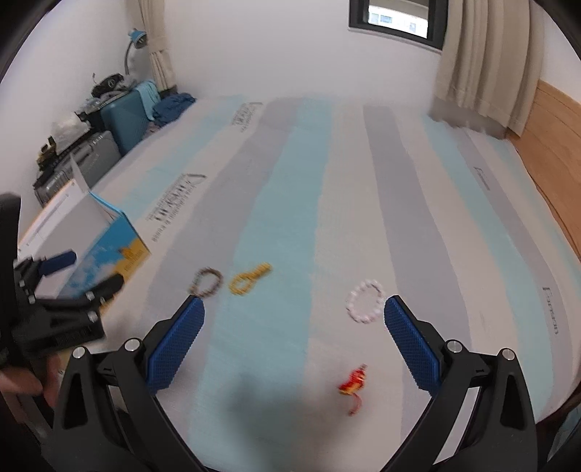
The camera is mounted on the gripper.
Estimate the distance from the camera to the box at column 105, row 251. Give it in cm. around 28.4 cm
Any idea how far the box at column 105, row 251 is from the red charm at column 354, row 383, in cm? around 44.9 cm
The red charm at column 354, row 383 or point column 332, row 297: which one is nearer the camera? the red charm at column 354, row 383
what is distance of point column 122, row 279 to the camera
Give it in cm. around 16.0 cm
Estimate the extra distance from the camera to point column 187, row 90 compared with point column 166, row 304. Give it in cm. around 67.4 cm
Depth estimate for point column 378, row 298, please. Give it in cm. around 34.5 cm
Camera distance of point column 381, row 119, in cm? around 85.9 cm
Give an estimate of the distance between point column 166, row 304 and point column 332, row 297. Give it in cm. around 28.6 cm
